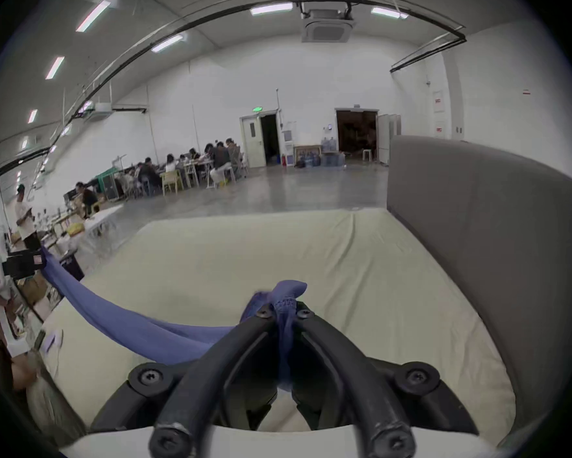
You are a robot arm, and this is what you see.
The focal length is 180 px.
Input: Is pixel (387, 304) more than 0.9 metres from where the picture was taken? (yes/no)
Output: no
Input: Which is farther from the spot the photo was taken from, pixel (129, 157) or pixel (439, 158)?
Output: pixel (129, 157)
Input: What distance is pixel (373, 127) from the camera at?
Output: around 5.98 metres
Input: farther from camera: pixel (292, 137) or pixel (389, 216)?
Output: pixel (292, 137)
